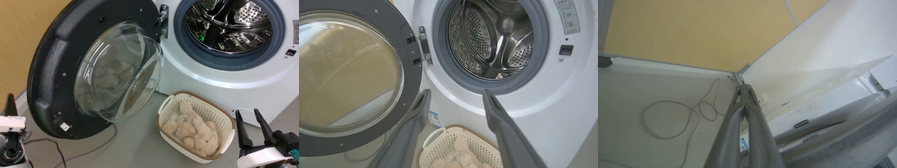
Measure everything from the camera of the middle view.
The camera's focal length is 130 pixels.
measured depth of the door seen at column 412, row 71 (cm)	46.4
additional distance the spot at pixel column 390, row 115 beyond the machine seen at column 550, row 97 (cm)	13.0
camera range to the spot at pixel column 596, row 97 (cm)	24.9
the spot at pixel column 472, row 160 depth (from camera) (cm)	44.1
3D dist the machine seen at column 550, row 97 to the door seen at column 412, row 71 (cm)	42.6
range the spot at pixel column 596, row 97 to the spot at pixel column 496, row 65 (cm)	53.7
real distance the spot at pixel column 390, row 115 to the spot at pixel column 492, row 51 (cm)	61.3
